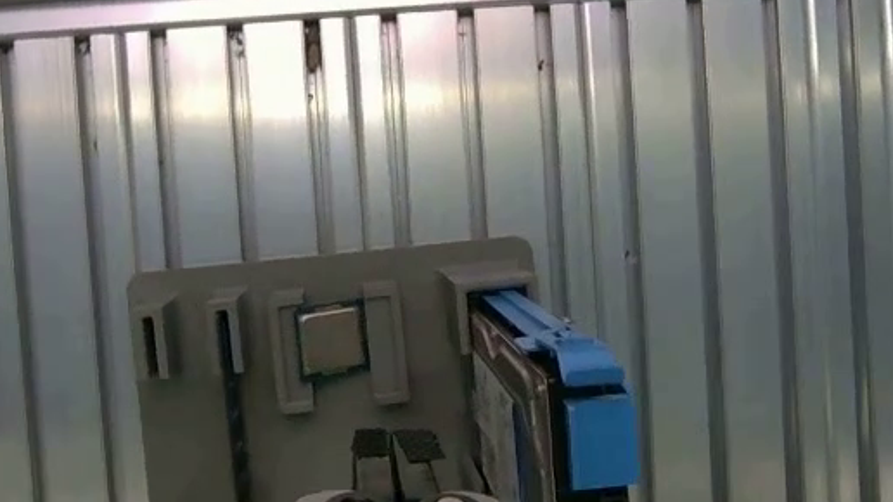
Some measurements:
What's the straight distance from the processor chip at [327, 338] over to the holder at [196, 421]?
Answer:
about 3.2 inches
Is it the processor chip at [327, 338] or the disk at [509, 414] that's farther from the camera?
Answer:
the processor chip
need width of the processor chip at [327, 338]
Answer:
about 1.2 inches
